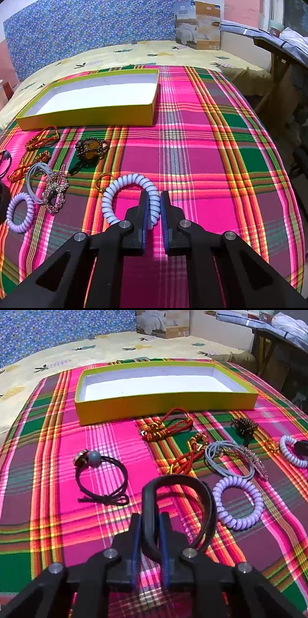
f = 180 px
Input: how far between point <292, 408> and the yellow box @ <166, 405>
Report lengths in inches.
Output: 12.4 in
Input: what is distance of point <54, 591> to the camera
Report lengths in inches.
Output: 1.8 in
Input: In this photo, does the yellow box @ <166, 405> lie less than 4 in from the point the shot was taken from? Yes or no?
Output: No
